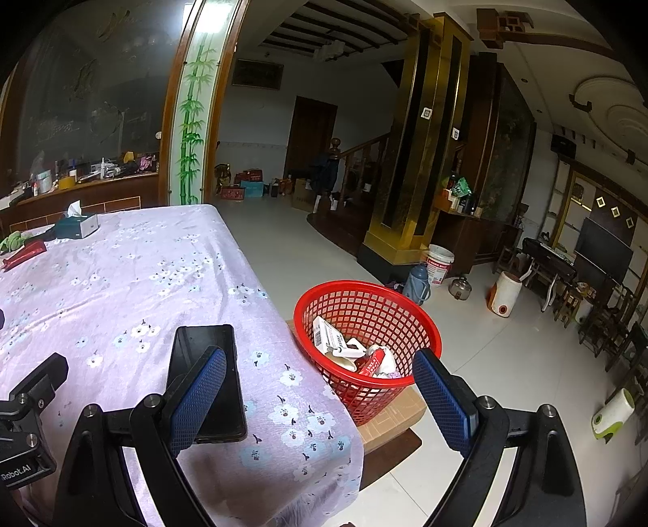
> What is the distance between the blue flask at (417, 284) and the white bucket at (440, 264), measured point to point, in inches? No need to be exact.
26
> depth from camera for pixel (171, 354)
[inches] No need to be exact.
9
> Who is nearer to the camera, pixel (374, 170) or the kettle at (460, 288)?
kettle at (460, 288)
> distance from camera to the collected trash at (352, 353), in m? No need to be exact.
0.29
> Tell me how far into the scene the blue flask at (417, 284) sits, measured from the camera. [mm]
1717
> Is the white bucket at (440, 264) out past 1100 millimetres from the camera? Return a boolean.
True
